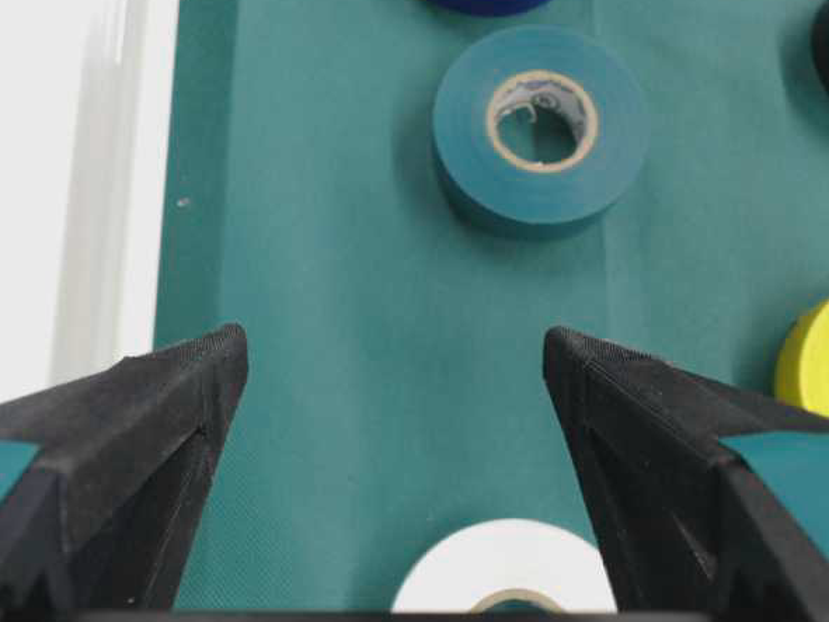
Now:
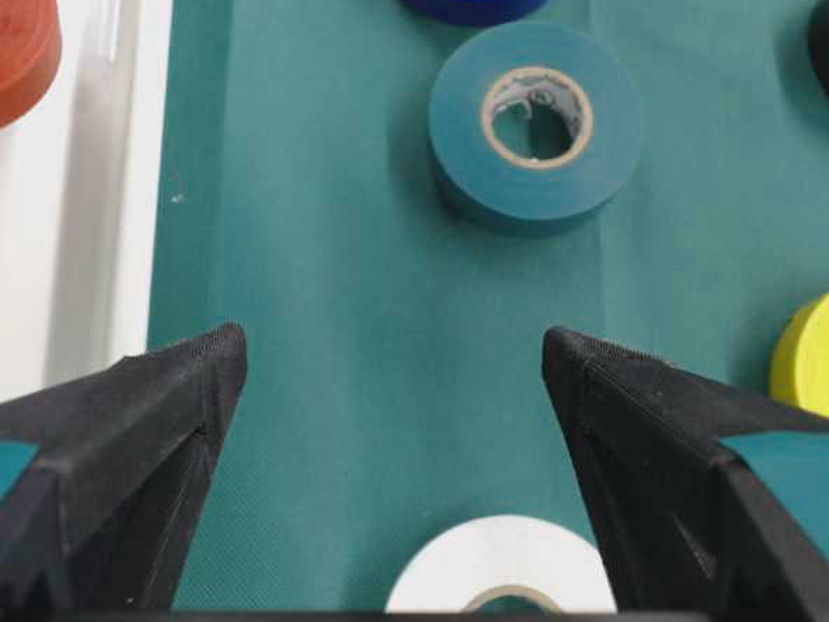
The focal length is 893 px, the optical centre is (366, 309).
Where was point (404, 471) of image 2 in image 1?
[408, 472]
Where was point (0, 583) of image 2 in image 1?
on the gripper
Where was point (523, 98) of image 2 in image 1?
[528, 102]
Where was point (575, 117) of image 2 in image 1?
[580, 121]
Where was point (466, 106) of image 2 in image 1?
[471, 108]
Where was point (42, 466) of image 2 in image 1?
on the gripper
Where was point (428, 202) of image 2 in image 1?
[432, 205]
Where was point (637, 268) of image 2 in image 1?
[641, 271]
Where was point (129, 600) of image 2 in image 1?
on the gripper
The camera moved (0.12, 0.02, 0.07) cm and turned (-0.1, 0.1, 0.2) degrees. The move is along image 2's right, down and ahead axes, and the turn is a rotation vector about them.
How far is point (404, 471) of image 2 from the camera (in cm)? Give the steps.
In image 1: (408, 472)
Lens distortion: small
With the camera's turn undone = (408, 472) rotated by (0.1, -0.1, -0.2) degrees = (407, 470)
Disparity in x = 407 − 404 = 3 px, too small to triangulate
Estimated depth ≈ 28.3 cm
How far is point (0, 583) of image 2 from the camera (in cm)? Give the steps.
In image 1: it moves with the camera, so can't triangulate
Estimated depth ≈ 8.9 cm
